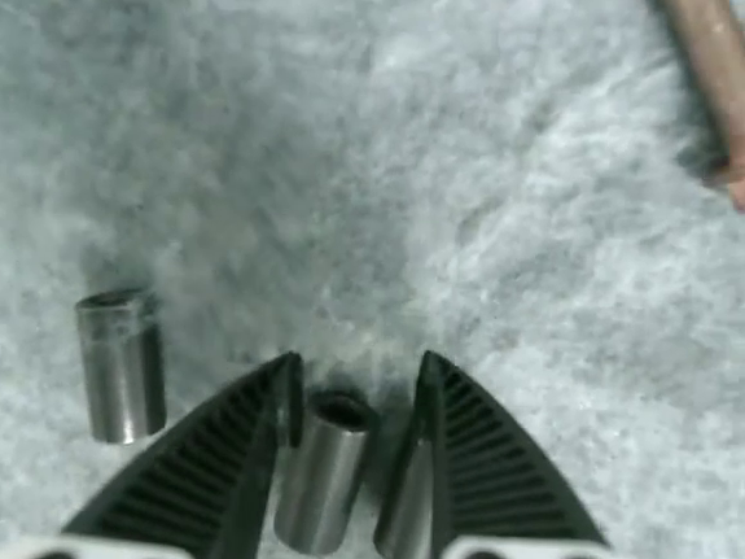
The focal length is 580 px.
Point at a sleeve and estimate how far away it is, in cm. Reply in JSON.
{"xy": [324, 475], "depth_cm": 13.2}
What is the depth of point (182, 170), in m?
0.139
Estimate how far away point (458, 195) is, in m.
0.130
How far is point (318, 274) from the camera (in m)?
0.139
